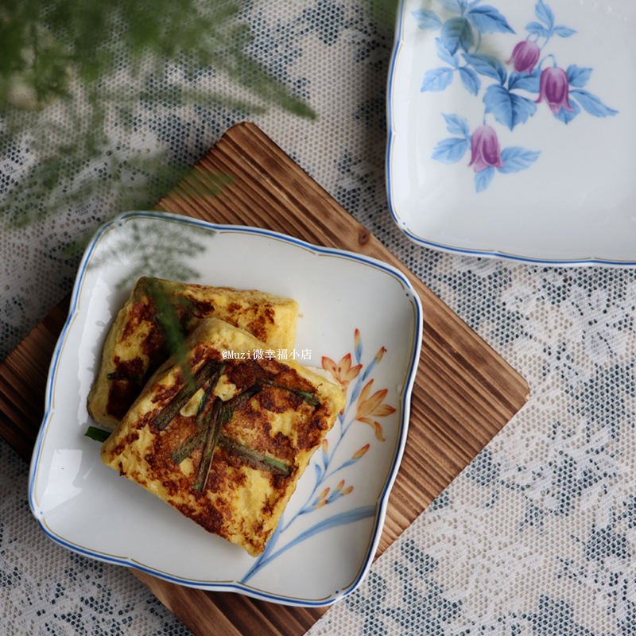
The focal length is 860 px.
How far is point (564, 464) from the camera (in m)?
0.401
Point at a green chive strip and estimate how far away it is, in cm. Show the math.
Pixel: (208, 447)
Edge pixels: (199, 490), (219, 399)
Size in the image = √((219 − 199)² + (490 − 399)²) = 93 px
Actual size ≈ 3.8 cm
Depth = focal length × actual size ÷ size in the image = 860 × 3.8 ÷ 93 = 35.1 cm
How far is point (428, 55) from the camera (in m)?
0.388
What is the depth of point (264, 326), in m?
0.360
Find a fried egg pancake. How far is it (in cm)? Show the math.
Pixel: (236, 432)
Edge pixels: (141, 485), (319, 375)
Size in the image = √((319 − 141)² + (485 − 375)²) = 209 px
Actual size ≈ 8.6 cm
Depth = focal length × actual size ÷ size in the image = 860 × 8.6 ÷ 209 = 35.4 cm
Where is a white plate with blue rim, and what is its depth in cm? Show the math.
Pixel: (327, 336)
Edge pixels: (79, 552), (394, 269)
Size in the image = √((394 − 79)² + (552 − 269)²) = 423 px
Actual size ≈ 18.2 cm
Depth = focal length × actual size ÷ size in the image = 860 × 18.2 ÷ 423 = 37.0 cm
